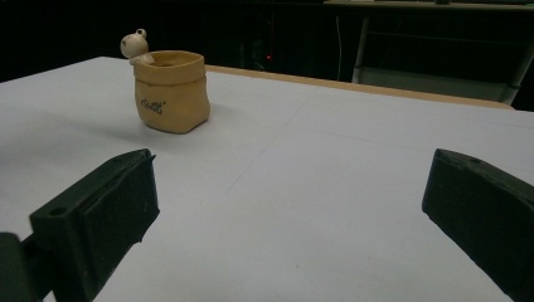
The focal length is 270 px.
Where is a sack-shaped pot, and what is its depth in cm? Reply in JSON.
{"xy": [171, 92], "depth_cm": 28.3}
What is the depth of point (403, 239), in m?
0.183
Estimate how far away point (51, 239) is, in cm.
5.0
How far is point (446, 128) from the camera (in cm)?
31.3
